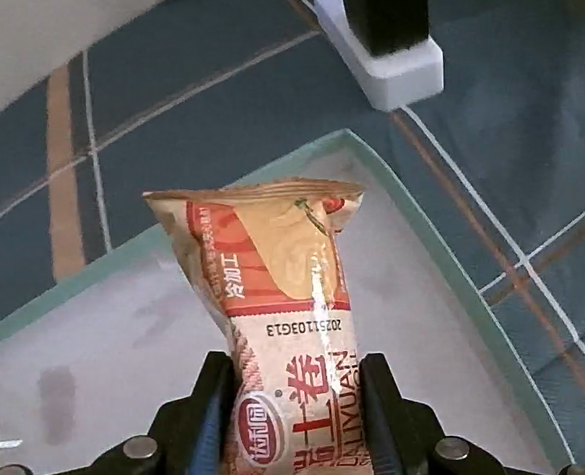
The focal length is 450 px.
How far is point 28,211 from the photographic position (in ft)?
0.956

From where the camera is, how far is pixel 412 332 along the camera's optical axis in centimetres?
18.8

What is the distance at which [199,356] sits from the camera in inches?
8.19

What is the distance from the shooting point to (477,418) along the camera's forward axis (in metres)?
0.164

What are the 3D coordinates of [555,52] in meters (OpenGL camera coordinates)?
(0.176, 0.125, -0.241)

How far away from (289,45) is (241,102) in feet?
0.201

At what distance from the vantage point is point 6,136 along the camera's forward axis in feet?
1.154

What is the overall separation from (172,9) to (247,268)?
0.357 meters

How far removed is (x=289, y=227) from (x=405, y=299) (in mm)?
103

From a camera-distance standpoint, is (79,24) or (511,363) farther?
(79,24)

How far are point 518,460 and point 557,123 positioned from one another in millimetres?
181

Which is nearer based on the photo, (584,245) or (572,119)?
(584,245)

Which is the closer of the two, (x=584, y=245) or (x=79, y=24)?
(x=584, y=245)

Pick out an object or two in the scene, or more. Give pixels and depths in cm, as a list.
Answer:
- tall orange-and-white snack packet (289, 317): 10.3 cm
- black plug (384, 42): 22.4 cm

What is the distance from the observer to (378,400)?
9.0cm

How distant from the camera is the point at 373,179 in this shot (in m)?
0.216

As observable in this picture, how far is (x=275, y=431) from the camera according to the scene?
9.4 cm

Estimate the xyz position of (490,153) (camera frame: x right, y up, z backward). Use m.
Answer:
(0.106, 0.045, -0.219)
